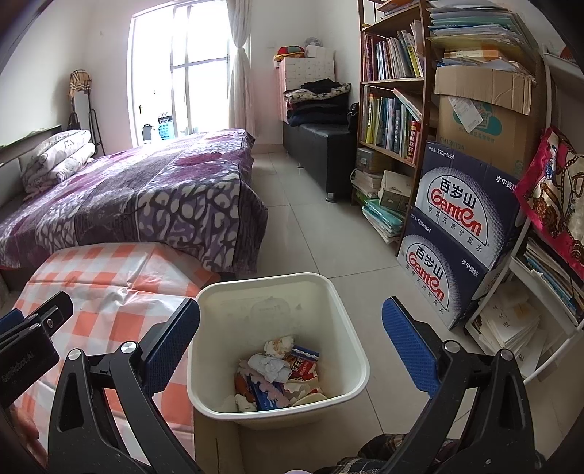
[request] What's the distance from my viewpoint to point (256, 158), in cm? Round it. Format: JSON
[reply] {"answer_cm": 215}
[request] What's the distance from my viewpoint to point (422, 229), in cm? Round it. Format: JSON
[reply] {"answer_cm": 64}
[request] What's the distance from my viewpoint to point (149, 110), in cm? Round it. Format: JSON
[reply] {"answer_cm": 194}
[request] What's the distance from my viewpoint to point (104, 251), in cm? Round it. Format: JSON
[reply] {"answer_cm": 42}
